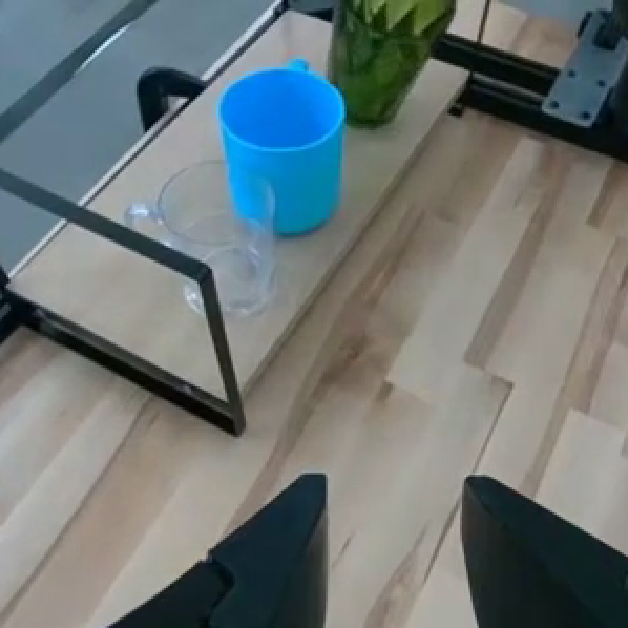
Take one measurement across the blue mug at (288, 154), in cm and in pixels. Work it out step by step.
Actual span ≈ 12.4 cm
Edges: (274, 69), (301, 231)
Span in the image = √((301 - 274)² + (231 - 69)²) = 164 px
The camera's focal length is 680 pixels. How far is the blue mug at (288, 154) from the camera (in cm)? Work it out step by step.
Distance from the camera = focal length × actual span / span in the image = 680 × 12.4 / 164 = 51.4 cm
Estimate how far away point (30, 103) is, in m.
2.040
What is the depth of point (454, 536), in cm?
47.8
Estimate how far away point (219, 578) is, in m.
0.070
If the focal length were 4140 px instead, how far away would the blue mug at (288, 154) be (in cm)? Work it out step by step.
Distance from the camera = focal length × actual span / span in the image = 4140 × 12.4 / 164 = 313.0 cm
